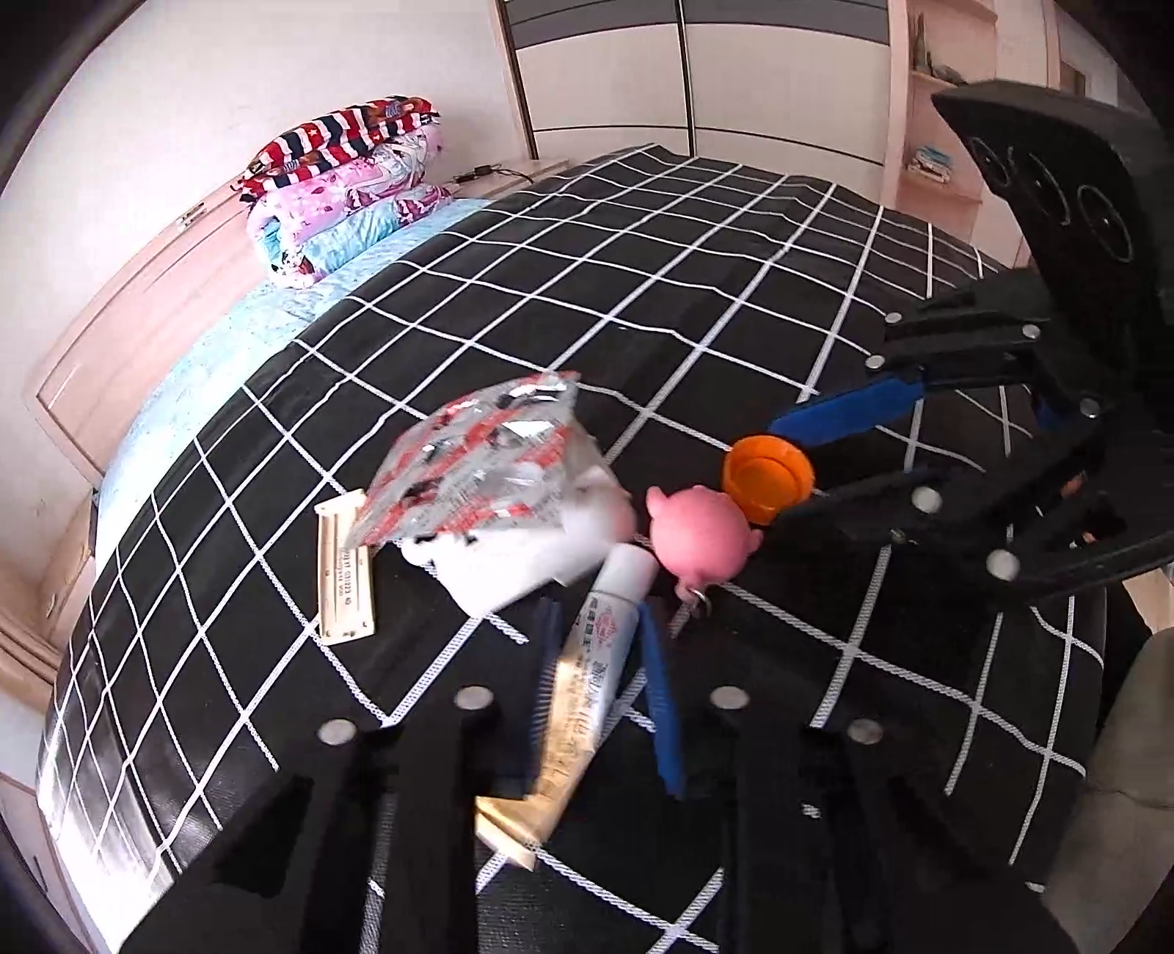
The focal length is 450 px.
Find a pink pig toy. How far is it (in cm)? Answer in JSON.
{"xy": [701, 532], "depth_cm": 11.8}
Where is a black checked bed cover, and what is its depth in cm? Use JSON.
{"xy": [734, 242], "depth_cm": 25.2}
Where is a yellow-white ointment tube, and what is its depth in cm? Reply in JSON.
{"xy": [587, 675], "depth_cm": 11.1}
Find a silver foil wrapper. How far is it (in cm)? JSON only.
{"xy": [477, 462], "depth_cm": 13.1}
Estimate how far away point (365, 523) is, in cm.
14.8
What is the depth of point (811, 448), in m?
0.158
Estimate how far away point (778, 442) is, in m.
0.145
